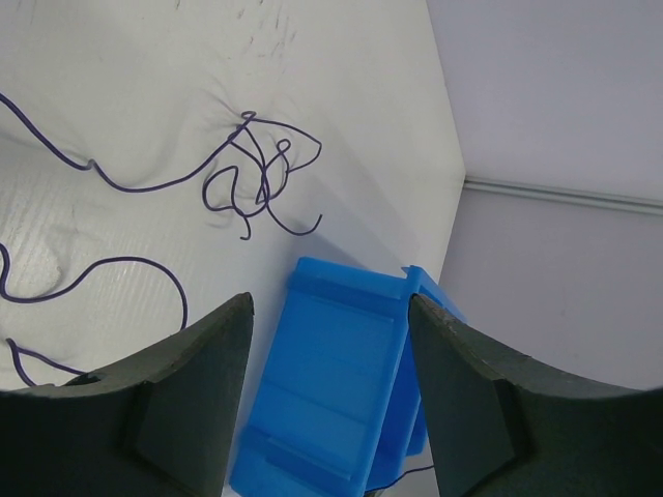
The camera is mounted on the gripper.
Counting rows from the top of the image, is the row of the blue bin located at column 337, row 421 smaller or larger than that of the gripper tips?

Larger

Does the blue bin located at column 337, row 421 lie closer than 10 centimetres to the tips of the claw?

No

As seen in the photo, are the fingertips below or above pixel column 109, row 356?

Above

